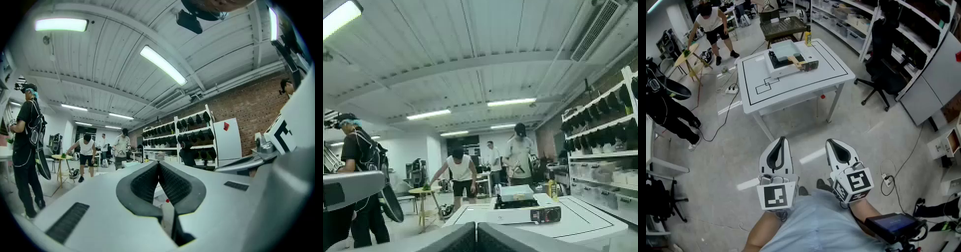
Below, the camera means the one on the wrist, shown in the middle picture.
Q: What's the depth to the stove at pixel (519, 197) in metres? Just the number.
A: 0.71
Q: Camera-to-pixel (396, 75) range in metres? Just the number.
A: 2.92
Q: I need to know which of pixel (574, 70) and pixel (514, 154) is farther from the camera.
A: pixel (574, 70)
